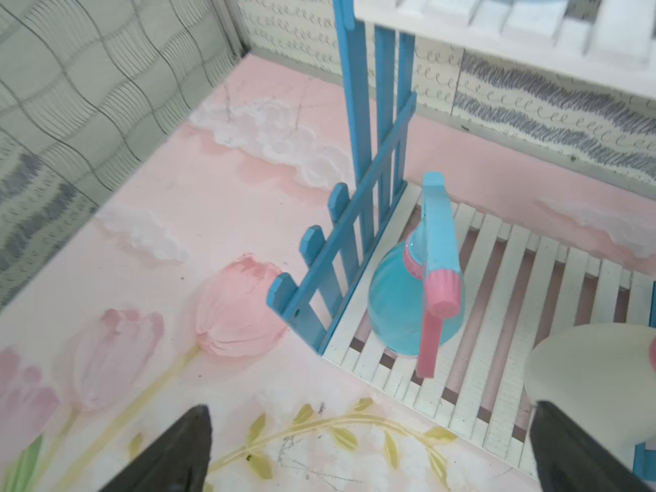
Check: the spot at column 285, row 253 nearer than 50 cm to camera? -> yes
Depth estimate for the spot at column 103, row 108, please. (Unit: cm) Leave out the unit. -> 48.5
Need to know the nearer one: the spot at column 480, row 390 or the spot at column 132, row 102. -> spot at column 480, row 390
is the spot at column 233, row 47 nearer to camera compared to the spot at column 298, row 432 -> no
